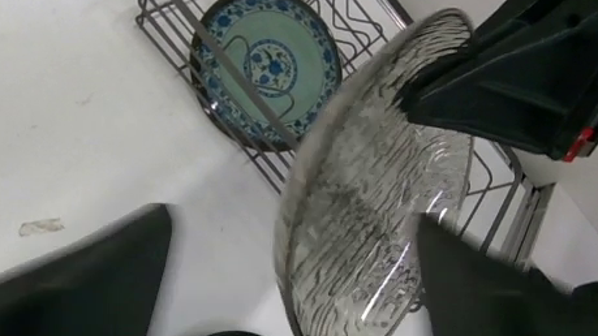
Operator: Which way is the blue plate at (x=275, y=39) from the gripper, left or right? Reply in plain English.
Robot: That's left.
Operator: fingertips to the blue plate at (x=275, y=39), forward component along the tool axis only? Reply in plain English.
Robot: That'd be 29.6 cm.
